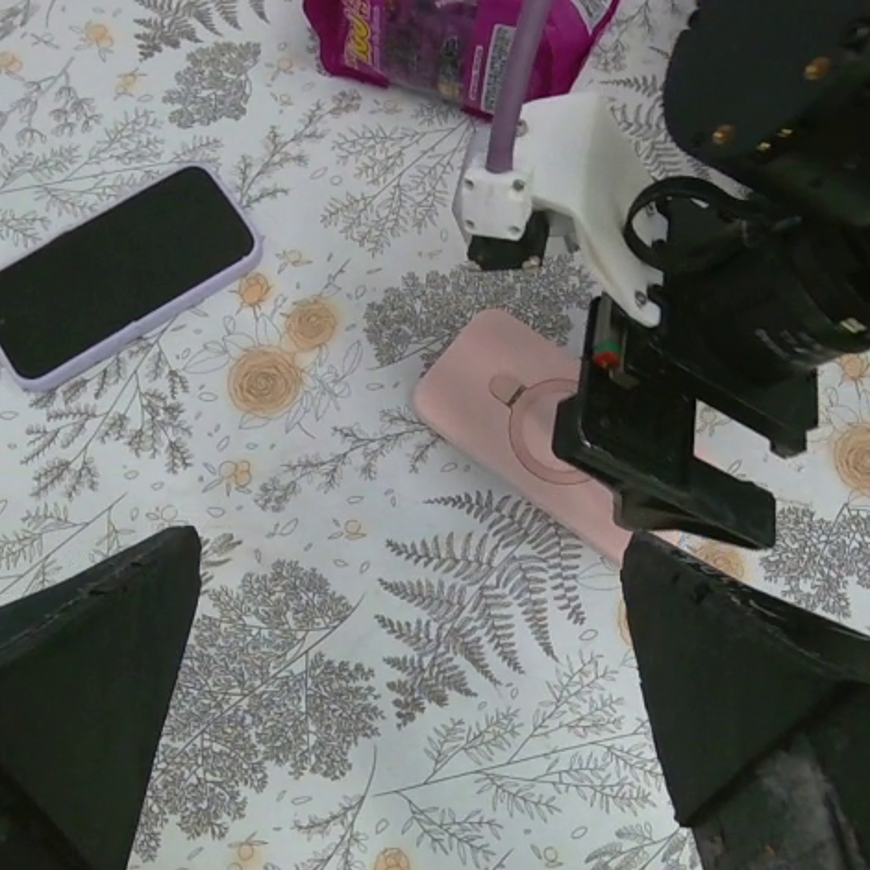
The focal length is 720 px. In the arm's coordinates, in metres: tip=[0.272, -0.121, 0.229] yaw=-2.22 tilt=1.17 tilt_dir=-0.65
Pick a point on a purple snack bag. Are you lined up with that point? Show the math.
Purple snack bag: pixel (432, 47)
Spot straight below the gripper: (408, 621)
Offset right in the picture ≈ 0.009 m
Offset up in the picture ≈ 0.304 m
Picture right, in the arm's axes = (cos(yaw), sin(yaw)) = (cos(-2.22), sin(-2.22)) = (-0.605, -0.797)
Picture up, in the arm's axes = (-sin(yaw), cos(yaw)) = (0.797, -0.605)
Move = offset right × picture right + offset up × picture up = 0.009 × (-0.605, -0.797) + 0.304 × (0.797, -0.605) = (0.237, -0.191) m
New position = tip + move = (0.272, -0.121) + (0.237, -0.191) = (0.509, -0.312) m
Length of the move = √(0.237² + (-0.191)²) = 0.304 m
Lined up (within 0.02 m)? 0.304 ≥ 0.02, so no
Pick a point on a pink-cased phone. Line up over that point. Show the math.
Pink-cased phone: pixel (493, 389)
Spot straight below the gripper: (408, 621)
Offset right in the picture ≈ 0.044 m
Offset up in the picture ≈ 0.121 m
Picture right, in the arm's axes = (cos(yaw), sin(yaw)) = (cos(-2.22), sin(-2.22)) = (-0.605, -0.797)
Picture up, in the arm's axes = (-sin(yaw), cos(yaw)) = (0.797, -0.605)
Move = offset right × picture right + offset up × picture up = 0.044 × (-0.605, -0.797) + 0.121 × (0.797, -0.605) = (0.070, -0.108) m
New position = tip + move = (0.272, -0.121) + (0.070, -0.108) = (0.342, -0.229) m
Length of the move = √(0.070² + (-0.108)²) = 0.129 m
Lined up to begin with (within 0.02 m)? 0.129 ≥ 0.02, so no
